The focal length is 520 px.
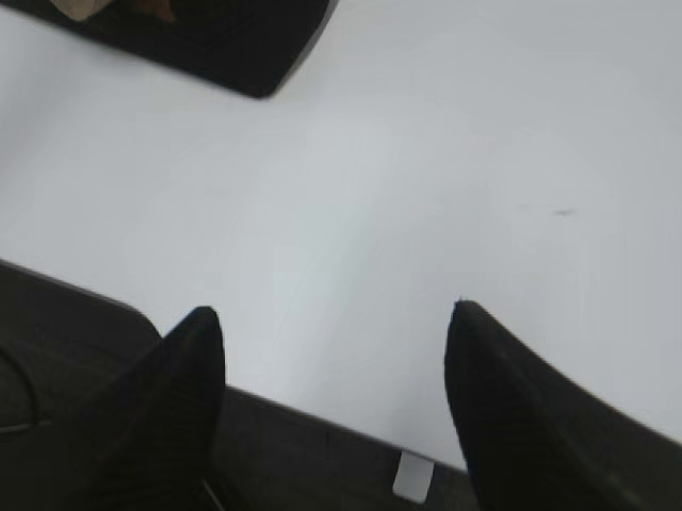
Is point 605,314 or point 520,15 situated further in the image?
point 520,15

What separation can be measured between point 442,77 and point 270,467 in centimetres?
91.3

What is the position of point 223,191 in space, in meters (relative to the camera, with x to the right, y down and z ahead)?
(-0.082, -0.031, 0.357)

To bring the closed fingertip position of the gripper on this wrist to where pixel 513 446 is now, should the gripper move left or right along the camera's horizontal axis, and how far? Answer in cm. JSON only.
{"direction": "right", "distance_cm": 2.8}

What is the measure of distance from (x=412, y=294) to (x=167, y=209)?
171mm

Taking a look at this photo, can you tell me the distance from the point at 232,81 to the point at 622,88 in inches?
11.66

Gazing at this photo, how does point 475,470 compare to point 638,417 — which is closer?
point 475,470

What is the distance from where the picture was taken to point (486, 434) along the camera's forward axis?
0.317ft

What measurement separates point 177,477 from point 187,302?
0.802 feet

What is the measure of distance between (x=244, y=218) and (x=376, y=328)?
114mm

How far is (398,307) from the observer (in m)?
0.327

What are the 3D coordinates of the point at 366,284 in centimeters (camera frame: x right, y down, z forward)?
(1.4, 3.1, 33.2)

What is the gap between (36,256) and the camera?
33.3 cm

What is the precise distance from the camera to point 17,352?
113.1cm

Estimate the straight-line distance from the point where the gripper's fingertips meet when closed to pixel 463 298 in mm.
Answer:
224

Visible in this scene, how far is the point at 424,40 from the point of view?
1.369ft

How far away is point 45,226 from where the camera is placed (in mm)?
342

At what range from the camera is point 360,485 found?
1.046m

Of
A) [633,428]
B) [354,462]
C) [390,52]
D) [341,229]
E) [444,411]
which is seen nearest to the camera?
[633,428]

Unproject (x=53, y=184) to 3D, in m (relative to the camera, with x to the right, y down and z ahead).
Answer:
(-0.195, -0.035, 0.355)

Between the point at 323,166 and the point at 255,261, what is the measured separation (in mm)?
84

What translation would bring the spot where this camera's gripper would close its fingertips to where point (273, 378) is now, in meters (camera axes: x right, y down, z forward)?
(-0.040, 0.058, 0.185)

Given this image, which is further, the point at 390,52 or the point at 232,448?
the point at 232,448

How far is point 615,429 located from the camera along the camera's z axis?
0.237 feet

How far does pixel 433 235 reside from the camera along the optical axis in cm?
34.8

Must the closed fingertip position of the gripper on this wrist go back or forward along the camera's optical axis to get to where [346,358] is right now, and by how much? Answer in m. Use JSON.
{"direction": "forward", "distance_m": 0.191}

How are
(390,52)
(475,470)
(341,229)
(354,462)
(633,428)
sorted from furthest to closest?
1. (354,462)
2. (390,52)
3. (341,229)
4. (475,470)
5. (633,428)
